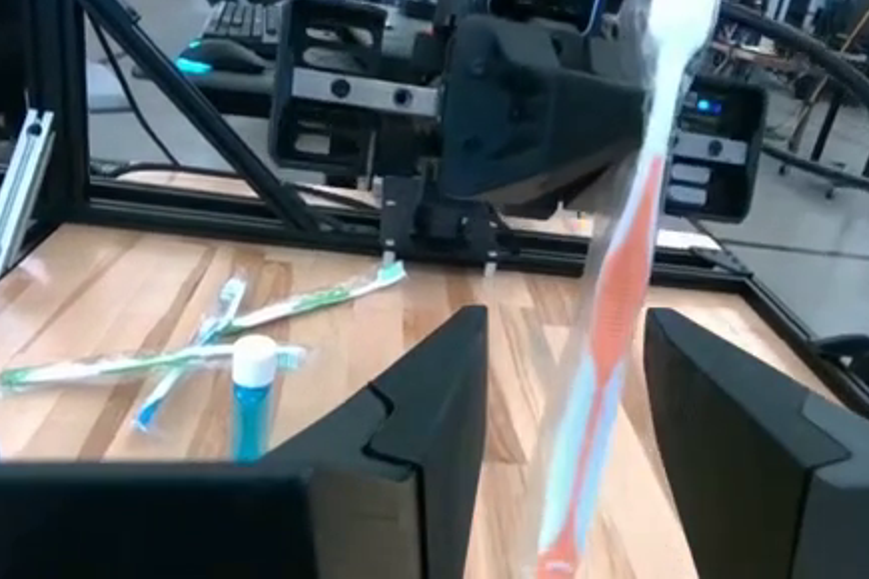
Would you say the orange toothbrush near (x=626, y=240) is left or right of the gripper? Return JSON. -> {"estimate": "right"}
